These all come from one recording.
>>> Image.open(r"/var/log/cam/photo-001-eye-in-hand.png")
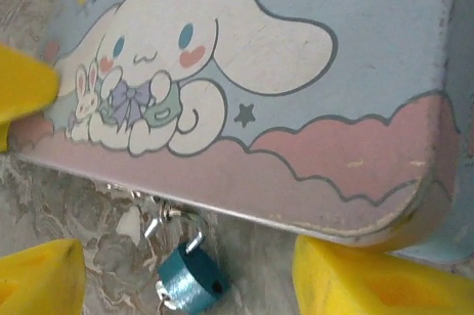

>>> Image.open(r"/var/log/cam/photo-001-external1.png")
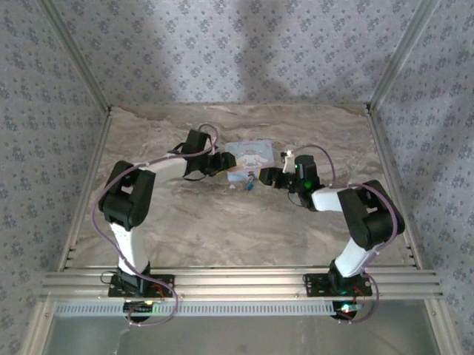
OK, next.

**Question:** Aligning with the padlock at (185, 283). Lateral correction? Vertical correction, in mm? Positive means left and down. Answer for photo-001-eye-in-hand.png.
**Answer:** [0, 54]

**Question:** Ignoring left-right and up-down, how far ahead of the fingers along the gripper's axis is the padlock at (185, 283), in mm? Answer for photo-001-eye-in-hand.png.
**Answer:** 38

